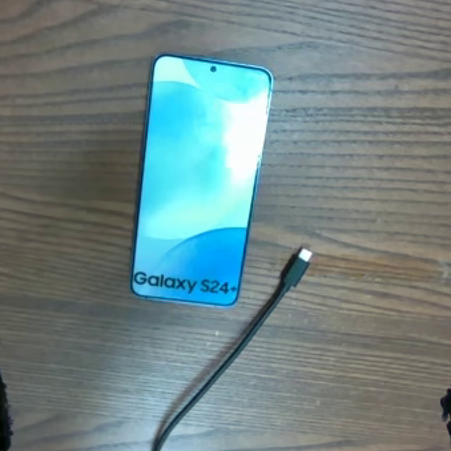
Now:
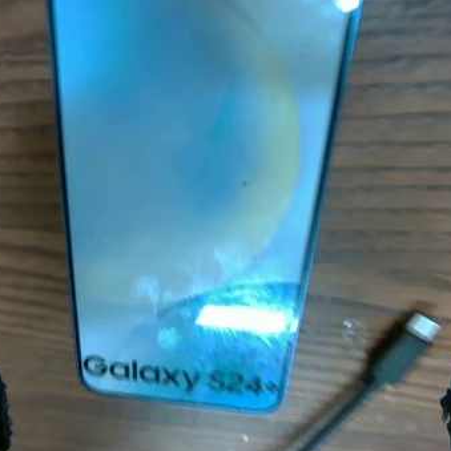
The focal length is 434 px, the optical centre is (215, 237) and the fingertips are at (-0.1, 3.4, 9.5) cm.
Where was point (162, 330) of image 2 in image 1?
[178, 255]
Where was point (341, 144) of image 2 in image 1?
[263, 164]
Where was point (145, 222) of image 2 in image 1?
[178, 194]
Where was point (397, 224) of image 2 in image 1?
[290, 202]
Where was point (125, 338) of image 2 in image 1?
[159, 260]
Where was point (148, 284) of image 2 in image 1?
[175, 227]
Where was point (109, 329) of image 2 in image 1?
[151, 254]
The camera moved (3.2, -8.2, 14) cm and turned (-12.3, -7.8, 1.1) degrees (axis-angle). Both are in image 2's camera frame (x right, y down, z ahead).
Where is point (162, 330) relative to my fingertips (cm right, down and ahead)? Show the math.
Match in image 1: (178, 255)
Lens distortion: small
Corrected for the turn = (178, 255) rotated by (12.3, 7.8, -1.1) degrees = (237, 161)
Disparity in y = 161 - 330 = -169 px
Pixels from centre = 161 - 237 = -76 px
Depth = (focal length · move down - pixels from centre · move ahead) / disparity = (434 · (-8.2) - (-76) · 14) / (-169) = (-3558.8 - (-1064)) / (-169) = -2494.8 / (-169) = 14.8 cm
Right of the camera = (x - centre x) · depth / focal length = (162 - 215) · 14.8 / 434 = -1.8 cm
Down from the camera = (y - centre y) · depth / focal length = (330 - 237) · 14.8 / 434 = 3.2 cm
From the fingertips = (right, down, depth) - fingertips = (-1.8, 3.2, 14.8) - (-0.1, 3.4, 9.5) = (-1.7, -0.2, 5.3) cm
Is that point where the fingertips would close? no
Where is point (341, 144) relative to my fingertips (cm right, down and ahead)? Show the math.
Match in image 1: (263, 164)
Lens distortion: small
Corrected for the turn = (263, 164) rotated by (12.3, 7.8, -1.1) degrees = (327, 58)
Disparity in y = 58 - 144 = -86 px
Pixels from centre = 58 - 237 = -179 px
Depth = (focal length · move down - pixels from centre · move ahead) / disparity = (434 · (-8.2) - (-179) · 14) / (-86) = (-3558.8 - (-2506)) / (-86) = -1052.8 / (-86) = 12.2 cm
Right of the camera = (x - centre x) · depth / focal length = (341 - 215) · 12.2 / 434 = 3.5 cm
Down from the camera = (y - centre y) · depth / focal length = (144 - 237) · 12.2 / 434 = -2.6 cm
From the fingertips = (right, down, depth) - fingertips = (3.5, -2.6, 12.2) - (-0.1, 3.4, 9.5) = (3.6, -6.0, 2.7) cm
Is that point where the fingertips would close? no
